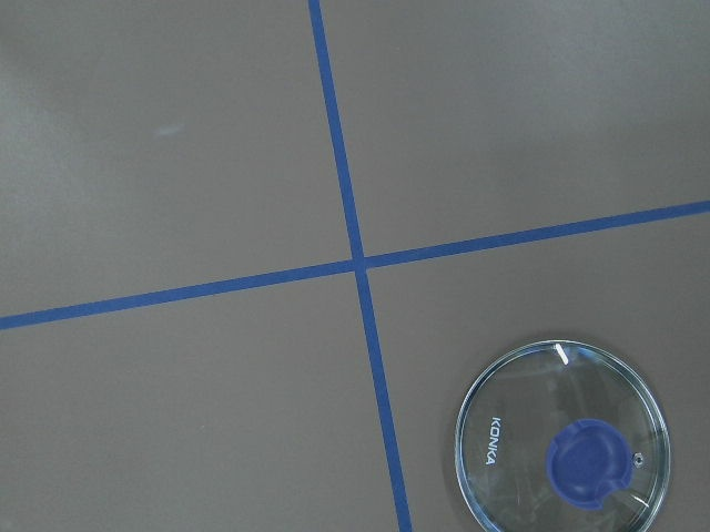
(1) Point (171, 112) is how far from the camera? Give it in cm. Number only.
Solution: 44.9
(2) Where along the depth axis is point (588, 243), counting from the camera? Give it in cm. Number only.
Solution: 44.2
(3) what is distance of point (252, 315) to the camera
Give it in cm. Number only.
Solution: 42.9
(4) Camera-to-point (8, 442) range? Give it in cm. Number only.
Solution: 41.2
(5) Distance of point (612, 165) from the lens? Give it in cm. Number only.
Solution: 45.1
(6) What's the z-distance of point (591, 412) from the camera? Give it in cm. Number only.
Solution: 42.3
